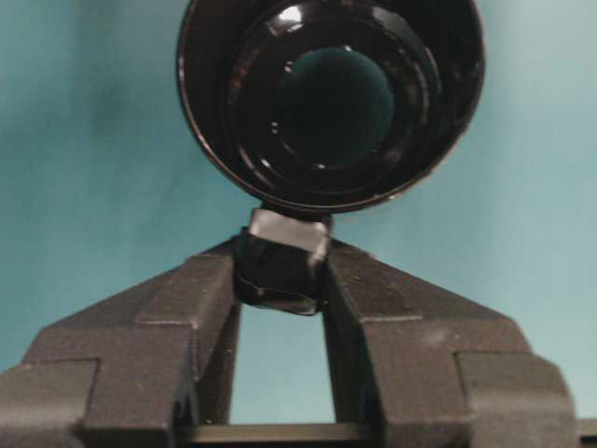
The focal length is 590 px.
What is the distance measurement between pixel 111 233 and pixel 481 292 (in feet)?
0.45

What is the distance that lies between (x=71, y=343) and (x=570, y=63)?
191 mm

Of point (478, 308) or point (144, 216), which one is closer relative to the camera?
point (478, 308)

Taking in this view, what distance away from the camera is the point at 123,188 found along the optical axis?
0.678 feet

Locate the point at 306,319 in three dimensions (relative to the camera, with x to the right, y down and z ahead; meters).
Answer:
(0.006, 0.034, 0.204)

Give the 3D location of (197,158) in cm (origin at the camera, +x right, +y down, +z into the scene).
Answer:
(-3.2, -2.2, 20.7)

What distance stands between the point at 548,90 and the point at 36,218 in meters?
0.18

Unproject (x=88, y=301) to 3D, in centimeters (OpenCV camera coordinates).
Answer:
(-3.7, 1.5, 11.1)

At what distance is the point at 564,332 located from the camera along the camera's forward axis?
93 millimetres

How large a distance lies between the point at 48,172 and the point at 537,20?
179 millimetres

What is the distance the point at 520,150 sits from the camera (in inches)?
8.07

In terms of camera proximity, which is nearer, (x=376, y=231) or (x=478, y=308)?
(x=478, y=308)

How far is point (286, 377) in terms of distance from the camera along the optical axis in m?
0.20

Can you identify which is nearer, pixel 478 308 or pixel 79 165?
pixel 478 308

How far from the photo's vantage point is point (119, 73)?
0.683ft

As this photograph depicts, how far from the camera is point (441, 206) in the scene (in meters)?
0.20

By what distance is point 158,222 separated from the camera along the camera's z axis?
0.21 meters

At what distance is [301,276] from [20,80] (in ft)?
0.48

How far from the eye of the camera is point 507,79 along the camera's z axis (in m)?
0.21

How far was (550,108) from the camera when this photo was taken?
20.5 cm
